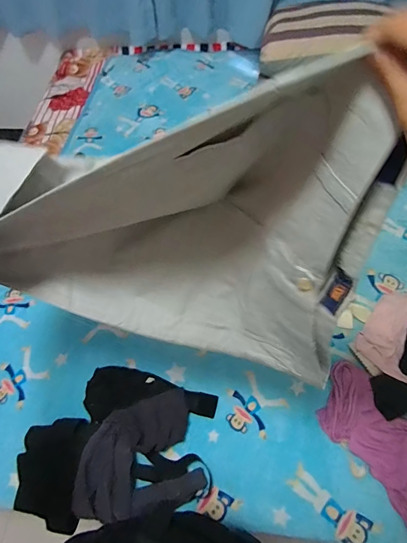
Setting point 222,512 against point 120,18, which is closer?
point 222,512

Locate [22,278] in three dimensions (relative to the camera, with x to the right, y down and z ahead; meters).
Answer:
(-0.279, 0.011, 0.558)

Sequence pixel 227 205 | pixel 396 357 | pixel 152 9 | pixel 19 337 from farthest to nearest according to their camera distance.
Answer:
pixel 152 9
pixel 19 337
pixel 396 357
pixel 227 205

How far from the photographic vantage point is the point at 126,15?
1667mm

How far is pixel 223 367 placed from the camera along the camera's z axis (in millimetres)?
958

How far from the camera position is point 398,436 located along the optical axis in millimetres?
834

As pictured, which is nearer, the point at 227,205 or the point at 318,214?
the point at 318,214

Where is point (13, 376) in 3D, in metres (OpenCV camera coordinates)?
(-0.522, 0.289, 0.993)

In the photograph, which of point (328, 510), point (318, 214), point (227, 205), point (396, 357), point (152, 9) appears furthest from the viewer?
point (152, 9)

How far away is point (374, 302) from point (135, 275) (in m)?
0.765

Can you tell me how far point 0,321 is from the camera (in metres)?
1.086

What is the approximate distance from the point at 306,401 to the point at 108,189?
2.495 ft

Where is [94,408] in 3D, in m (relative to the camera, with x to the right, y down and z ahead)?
(-0.272, 0.342, 0.906)

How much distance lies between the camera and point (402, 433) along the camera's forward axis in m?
0.835

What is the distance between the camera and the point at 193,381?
95.7 centimetres

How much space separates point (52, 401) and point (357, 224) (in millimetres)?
910

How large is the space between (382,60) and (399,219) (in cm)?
111.7

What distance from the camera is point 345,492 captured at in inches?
32.09

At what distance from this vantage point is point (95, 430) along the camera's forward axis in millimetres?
857

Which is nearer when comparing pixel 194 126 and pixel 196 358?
pixel 194 126

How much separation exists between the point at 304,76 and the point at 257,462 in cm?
85.6

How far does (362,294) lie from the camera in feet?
3.534

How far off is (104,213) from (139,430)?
61.9 cm
